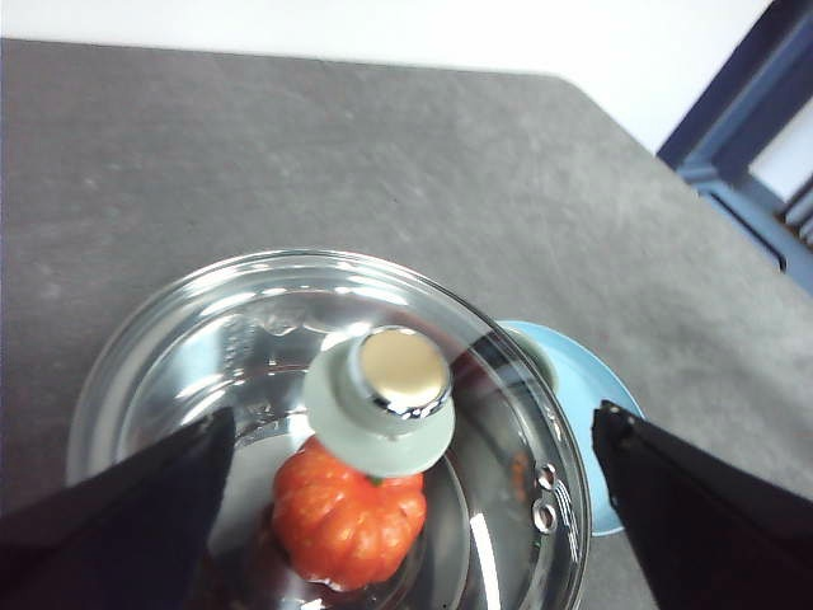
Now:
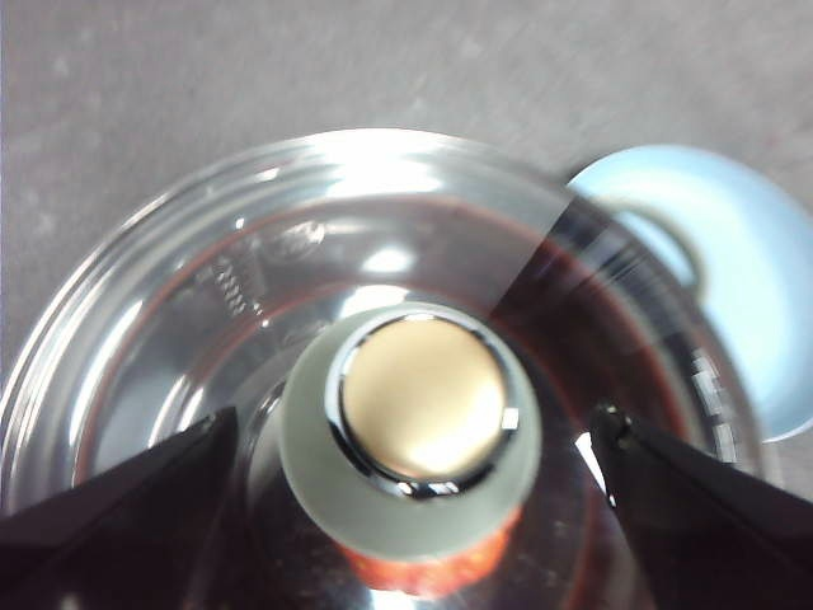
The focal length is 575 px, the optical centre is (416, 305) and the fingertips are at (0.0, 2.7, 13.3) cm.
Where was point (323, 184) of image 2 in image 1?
[323, 280]
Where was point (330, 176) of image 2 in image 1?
[329, 277]
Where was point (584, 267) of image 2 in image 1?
[493, 383]
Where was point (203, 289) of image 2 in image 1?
[219, 335]
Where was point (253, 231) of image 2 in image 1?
[268, 301]
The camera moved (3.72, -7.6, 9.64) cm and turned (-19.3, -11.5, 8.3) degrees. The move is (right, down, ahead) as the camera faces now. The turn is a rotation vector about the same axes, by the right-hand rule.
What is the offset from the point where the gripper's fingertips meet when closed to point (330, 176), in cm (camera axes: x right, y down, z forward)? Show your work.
In image 1: (329, 277)
Lens distortion: small
With the camera's turn undone = (329, 277) rotated by (19.3, 11.5, -8.3) degrees = (426, 79)
Shift in y = 79 − 176 = -97 px
Pixels from centre = 79 − 305 = -226 px
Depth = (focal length × move down − pixels from centre × move ahead) ÷ shift = (575 × (-7.6) − (-226) × 9.64) ÷ (-97) = (-4370 − (-2178.64)) ÷ (-97) = -2191.36 ÷ (-97) = 22.6 cm
Right of the camera = (x − centre x) × depth ÷ focal length = (330 − 416) × 22.6 ÷ 575 = -3.4 cm
Down from the camera = (y − centre y) × depth ÷ focal length = (176 − 305) × 22.6 ÷ 575 = -5.1 cm
Offset = (right, down, depth) − fingertips = (-3.4, -5.1, 22.6) − (0.0, 2.7, 13.3) = (-3.4, -7.8, 9.3) cm
Between the fingers? no
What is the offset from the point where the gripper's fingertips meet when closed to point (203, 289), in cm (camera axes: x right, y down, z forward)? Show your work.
In image 1: (219, 335)
Lens distortion: small
With the camera's turn undone = (219, 335) rotated by (19.3, 11.5, -8.3) degrees = (330, 160)
Shift in y = 160 − 289 = -129 px
Pixels from centre = 160 − 305 = -145 px
Depth = (focal length × move down − pixels from centre × move ahead) ÷ shift = (575 × (-7.6) − (-145) × 9.64) ÷ (-129) = (-4370 − (-1397.8)) ÷ (-129) = -2972.2 ÷ (-129) = 23.0 cm
Right of the camera = (x − centre x) × depth ÷ focal length = (203 − 416) × 23.0 ÷ 575 = -8.5 cm
Down from the camera = (y − centre y) × depth ÷ focal length = (289 − 305) × 23.0 ÷ 575 = -0.6 cm
Offset = (right, down, depth) − fingertips = (-8.5, -0.6, 23.0) − (0.0, 2.7, 13.3) = (-8.5, -3.3, 9.7) cm
Between the fingers? no
